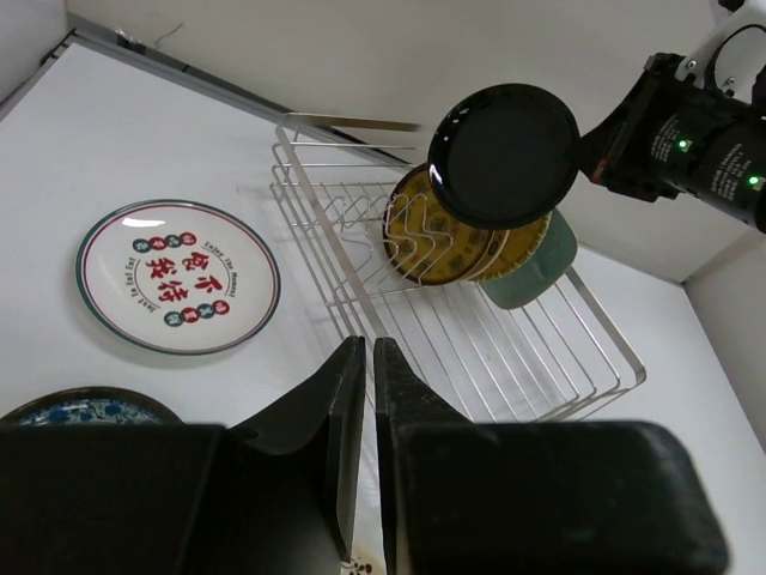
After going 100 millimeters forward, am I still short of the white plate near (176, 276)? yes
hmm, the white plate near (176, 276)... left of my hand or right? Left, as far as I can tell.
